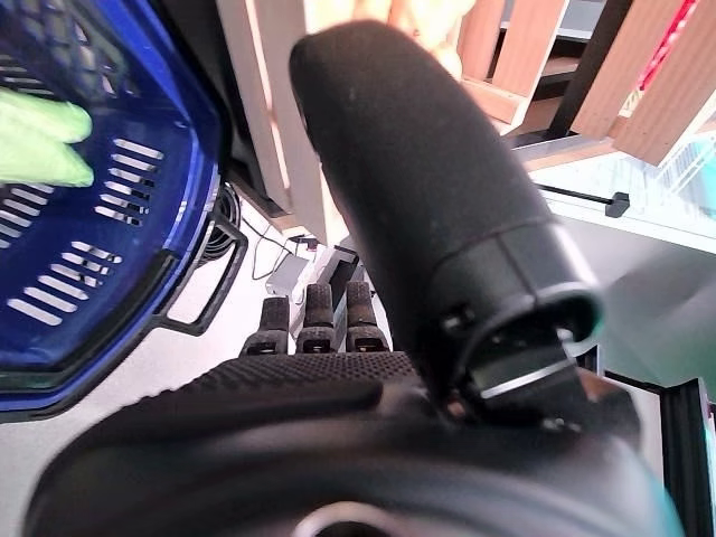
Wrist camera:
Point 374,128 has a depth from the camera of 6.9cm.
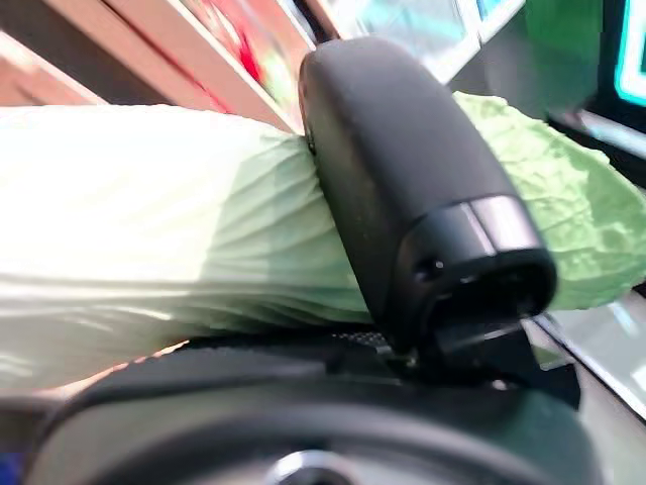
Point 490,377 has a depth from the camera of 5.6cm.
